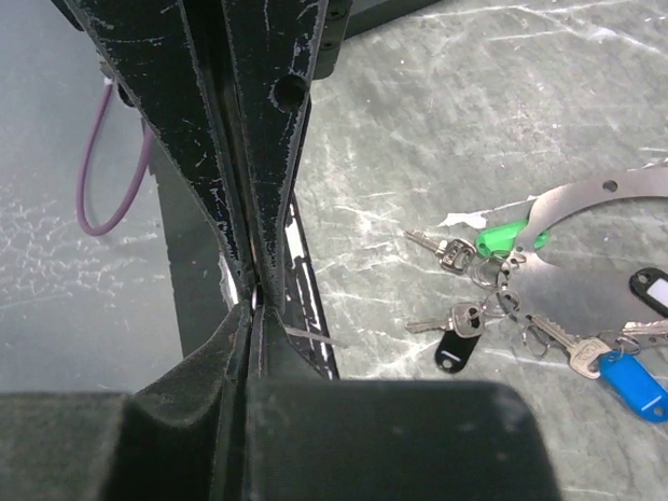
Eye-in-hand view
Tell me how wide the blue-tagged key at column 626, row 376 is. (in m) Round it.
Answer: 0.02 m
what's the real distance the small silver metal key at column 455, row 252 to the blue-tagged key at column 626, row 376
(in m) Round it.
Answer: 0.13 m
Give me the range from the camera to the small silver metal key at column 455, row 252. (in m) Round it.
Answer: 0.35 m
